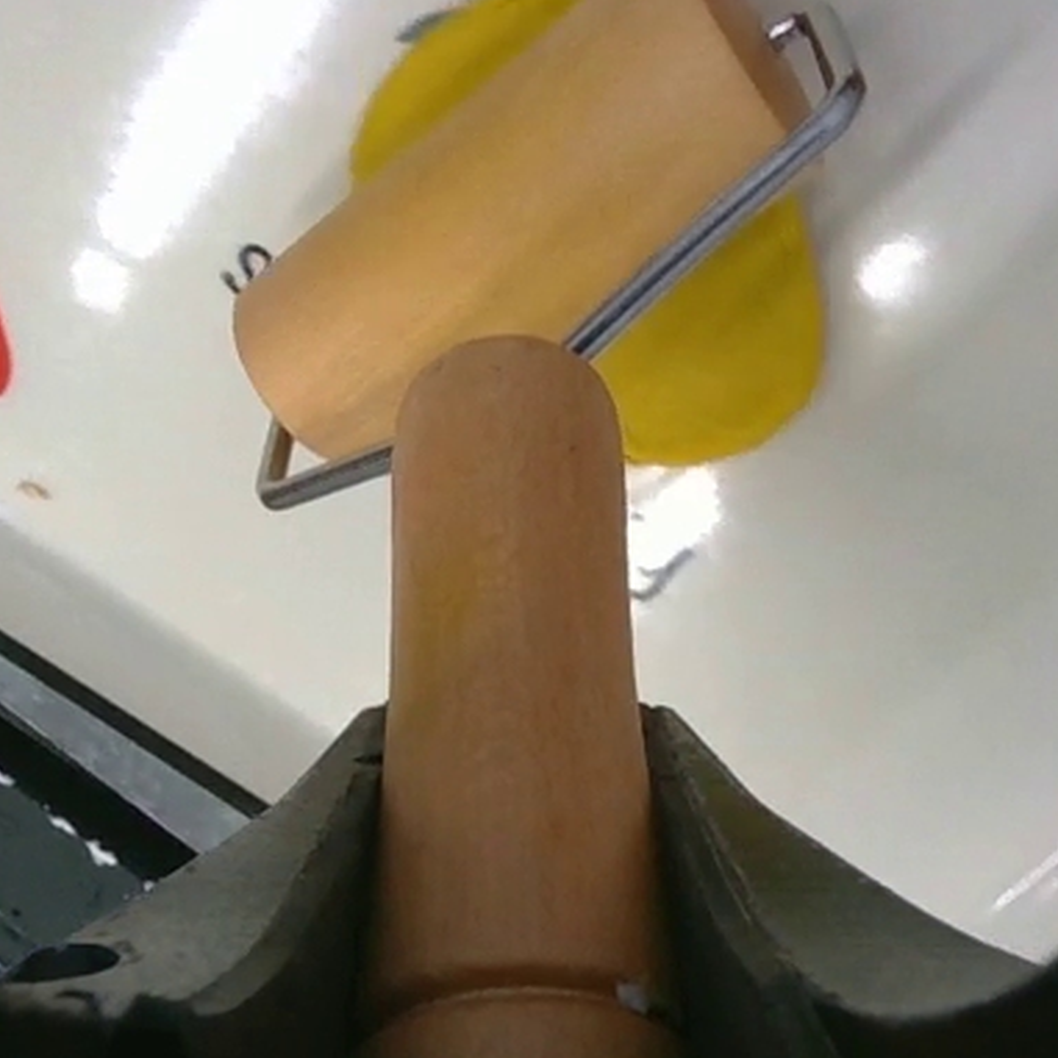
(1) Planning a pinch grasp: is the wooden roller at [520, 212] narrower than the 8.9 cm finger gap?
Solution: Yes.
